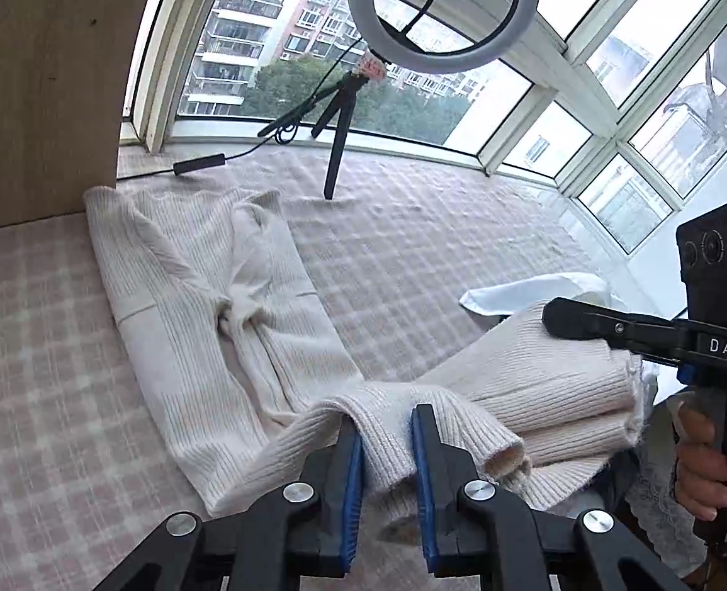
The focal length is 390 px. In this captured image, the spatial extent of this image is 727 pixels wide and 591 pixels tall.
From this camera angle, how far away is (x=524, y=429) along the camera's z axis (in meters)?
0.157

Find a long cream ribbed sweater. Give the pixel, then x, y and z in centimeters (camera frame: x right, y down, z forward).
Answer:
(195, 298), at (-16.9, 0.2, 36.1)

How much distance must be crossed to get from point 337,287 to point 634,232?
1627 millimetres

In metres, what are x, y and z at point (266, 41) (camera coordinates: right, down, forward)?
(-0.158, -0.396, 0.493)

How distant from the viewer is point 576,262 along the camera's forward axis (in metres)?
1.002

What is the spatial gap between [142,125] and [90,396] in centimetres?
39.0

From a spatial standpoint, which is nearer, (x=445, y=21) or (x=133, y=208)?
(x=133, y=208)

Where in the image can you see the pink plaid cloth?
(19, 392)

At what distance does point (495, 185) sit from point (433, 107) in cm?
34.5

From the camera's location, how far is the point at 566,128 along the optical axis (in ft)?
3.952

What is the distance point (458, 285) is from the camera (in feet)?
1.960

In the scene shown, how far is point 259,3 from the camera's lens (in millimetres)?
429

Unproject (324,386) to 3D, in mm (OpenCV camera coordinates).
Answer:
(-38, 87, 366)

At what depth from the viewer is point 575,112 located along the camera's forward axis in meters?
1.060

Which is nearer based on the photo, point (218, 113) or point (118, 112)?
point (118, 112)

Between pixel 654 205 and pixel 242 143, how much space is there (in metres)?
1.695

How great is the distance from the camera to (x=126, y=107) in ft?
1.430

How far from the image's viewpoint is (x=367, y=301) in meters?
0.474

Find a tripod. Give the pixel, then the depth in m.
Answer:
[342, 116], 0.521 m

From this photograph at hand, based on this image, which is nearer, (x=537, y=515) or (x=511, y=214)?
(x=537, y=515)
